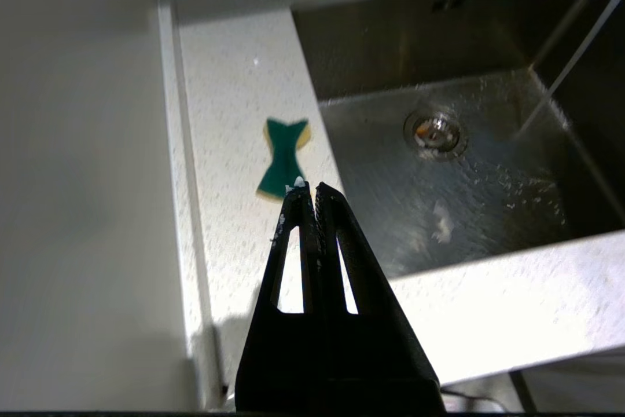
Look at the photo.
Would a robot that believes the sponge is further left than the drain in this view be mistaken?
no
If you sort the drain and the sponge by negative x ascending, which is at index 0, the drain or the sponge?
the drain
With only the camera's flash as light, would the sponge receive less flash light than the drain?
no
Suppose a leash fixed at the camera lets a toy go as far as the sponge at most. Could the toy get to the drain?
no
